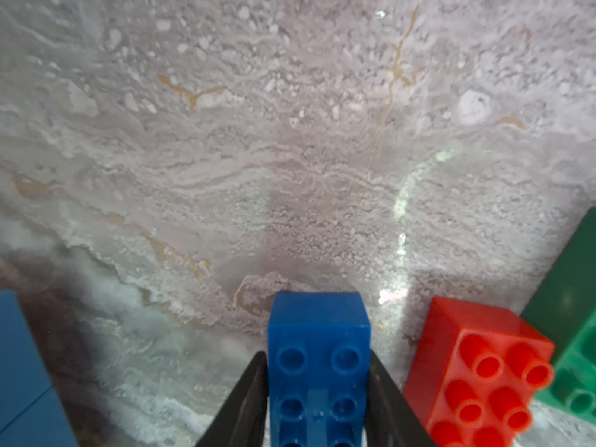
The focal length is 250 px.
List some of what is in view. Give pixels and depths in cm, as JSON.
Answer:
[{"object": "red brick", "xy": [479, 371], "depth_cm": 7.5}, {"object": "dark blue brick", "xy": [318, 332], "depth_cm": 7.6}]

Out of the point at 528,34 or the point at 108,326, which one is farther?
the point at 108,326

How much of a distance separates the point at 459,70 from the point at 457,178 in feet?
0.104

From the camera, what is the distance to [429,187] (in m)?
0.083

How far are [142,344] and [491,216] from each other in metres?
0.138

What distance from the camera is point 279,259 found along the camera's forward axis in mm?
92

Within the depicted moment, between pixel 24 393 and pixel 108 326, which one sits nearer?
pixel 24 393

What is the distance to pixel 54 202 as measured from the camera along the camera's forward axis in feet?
0.301

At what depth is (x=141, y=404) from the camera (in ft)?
0.360

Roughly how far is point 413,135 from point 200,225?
0.078 m

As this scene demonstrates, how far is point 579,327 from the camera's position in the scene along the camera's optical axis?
0.072 metres

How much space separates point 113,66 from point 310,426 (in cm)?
12.3

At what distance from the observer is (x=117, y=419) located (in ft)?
0.367

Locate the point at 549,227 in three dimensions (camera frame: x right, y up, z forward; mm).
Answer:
(91, -1, 84)

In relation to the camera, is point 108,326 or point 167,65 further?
point 108,326

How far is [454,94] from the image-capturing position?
7.6cm

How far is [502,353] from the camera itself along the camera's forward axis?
7.6cm

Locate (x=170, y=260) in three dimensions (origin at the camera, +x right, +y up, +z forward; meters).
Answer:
(-0.045, -0.013, 0.094)
